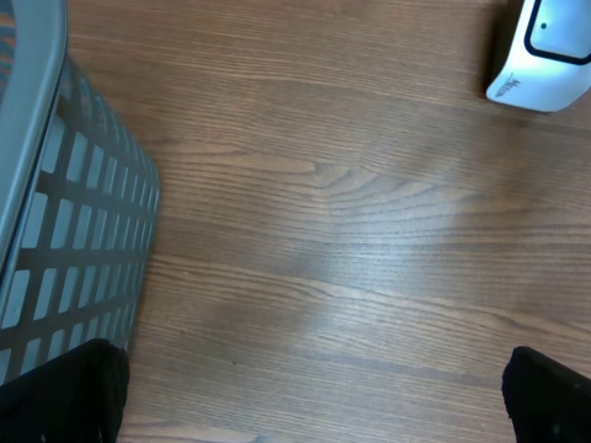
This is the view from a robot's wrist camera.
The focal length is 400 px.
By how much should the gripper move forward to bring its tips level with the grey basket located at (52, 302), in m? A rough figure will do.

Something like 0.10 m.

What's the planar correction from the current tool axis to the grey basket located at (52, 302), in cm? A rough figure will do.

Shift 13 cm to the left and 5 cm down.

